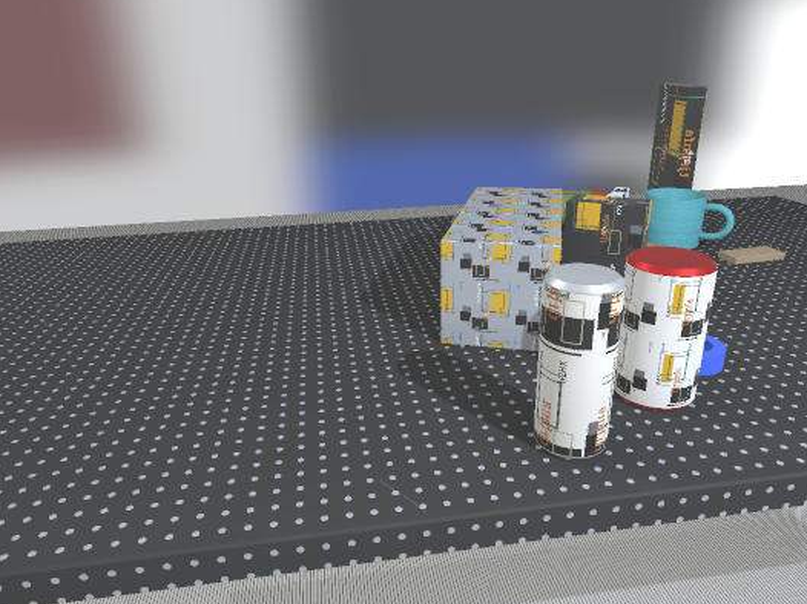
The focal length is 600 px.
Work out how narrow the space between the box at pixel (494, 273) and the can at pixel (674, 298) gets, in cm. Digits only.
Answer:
6.9
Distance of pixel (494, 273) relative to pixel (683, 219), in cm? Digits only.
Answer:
44.1
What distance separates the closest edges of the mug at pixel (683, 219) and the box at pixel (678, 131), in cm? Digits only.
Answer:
0.9
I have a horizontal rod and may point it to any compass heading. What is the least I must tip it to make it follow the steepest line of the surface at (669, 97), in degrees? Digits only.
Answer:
90
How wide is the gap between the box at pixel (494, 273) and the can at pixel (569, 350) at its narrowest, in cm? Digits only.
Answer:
12.0
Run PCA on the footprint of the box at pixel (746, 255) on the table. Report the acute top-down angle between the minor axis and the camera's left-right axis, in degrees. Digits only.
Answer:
78
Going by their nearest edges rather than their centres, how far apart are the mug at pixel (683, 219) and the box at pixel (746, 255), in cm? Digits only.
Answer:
2.7
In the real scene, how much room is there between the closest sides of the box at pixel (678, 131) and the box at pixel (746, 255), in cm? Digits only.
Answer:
12.3
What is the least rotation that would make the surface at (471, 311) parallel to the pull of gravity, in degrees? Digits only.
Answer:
0
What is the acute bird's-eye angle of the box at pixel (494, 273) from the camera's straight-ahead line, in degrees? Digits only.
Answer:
15
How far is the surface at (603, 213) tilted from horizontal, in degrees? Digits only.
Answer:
90
